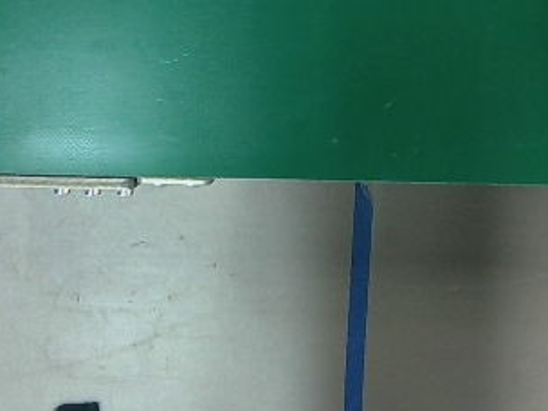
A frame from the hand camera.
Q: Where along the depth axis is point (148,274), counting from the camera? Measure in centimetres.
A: The camera's distance to point (148,274) comes out to 45.3cm.
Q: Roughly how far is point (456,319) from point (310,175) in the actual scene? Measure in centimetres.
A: The direct distance between point (456,319) and point (310,175) works out to 14.0cm.
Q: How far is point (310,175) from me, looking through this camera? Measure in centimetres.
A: The image puts point (310,175) at a depth of 36.9cm.
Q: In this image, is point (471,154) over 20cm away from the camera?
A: yes
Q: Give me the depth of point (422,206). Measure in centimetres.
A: The depth of point (422,206) is 44.3cm.
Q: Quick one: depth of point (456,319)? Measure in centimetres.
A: Along the camera's viewing axis, point (456,319) is 45.4cm out.
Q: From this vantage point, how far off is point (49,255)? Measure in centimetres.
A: Seen from the camera, point (49,255) lies at a depth of 45.2cm.
